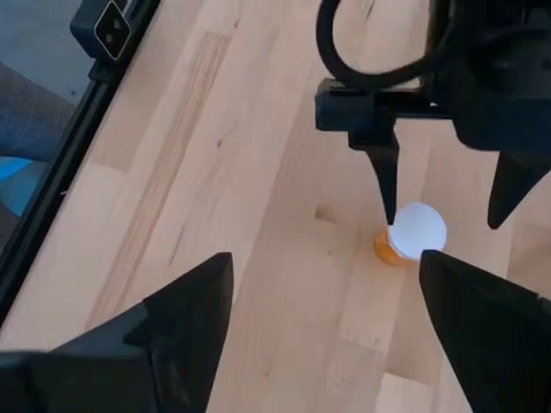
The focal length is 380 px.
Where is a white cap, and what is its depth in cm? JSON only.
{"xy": [417, 231], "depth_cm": 28.9}
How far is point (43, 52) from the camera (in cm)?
132.9
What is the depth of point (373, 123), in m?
0.211
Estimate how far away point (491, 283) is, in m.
0.082
